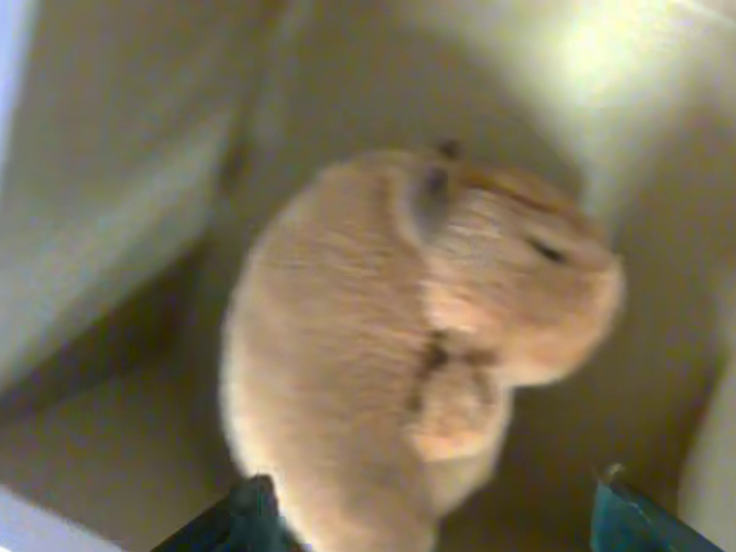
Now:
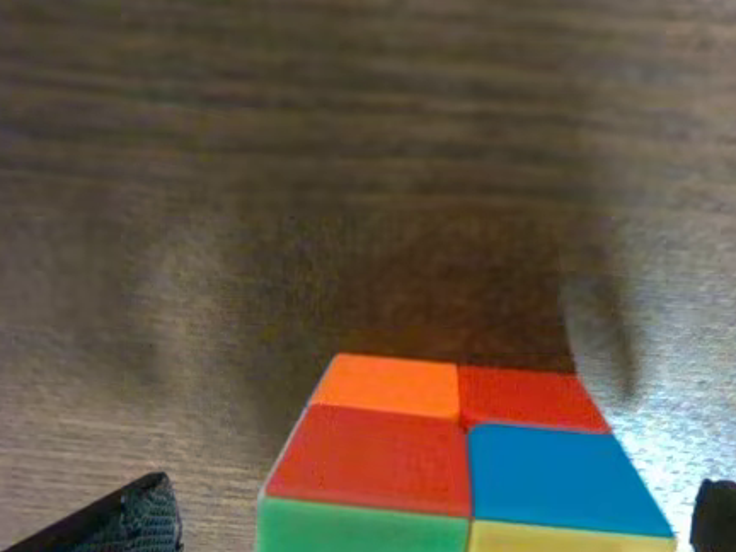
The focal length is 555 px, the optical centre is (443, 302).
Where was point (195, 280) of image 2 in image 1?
out of view
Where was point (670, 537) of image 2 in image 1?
moved
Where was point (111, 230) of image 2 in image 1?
out of view
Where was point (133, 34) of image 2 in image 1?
out of view
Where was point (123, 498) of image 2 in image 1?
on the gripper
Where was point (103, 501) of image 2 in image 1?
on the gripper
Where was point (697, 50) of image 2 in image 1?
out of view
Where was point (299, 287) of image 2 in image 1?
out of view
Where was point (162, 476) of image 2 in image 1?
on the gripper
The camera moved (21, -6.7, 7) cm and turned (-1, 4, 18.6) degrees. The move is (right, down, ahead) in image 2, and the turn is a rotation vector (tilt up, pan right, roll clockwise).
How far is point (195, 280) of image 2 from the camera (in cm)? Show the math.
Match in image 1: out of view, so can't triangulate
Estimated depth ≈ 10.8 cm
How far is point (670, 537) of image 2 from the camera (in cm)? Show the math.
Match in image 1: it moved, so can't triangulate
Estimated depth ≈ 6.4 cm
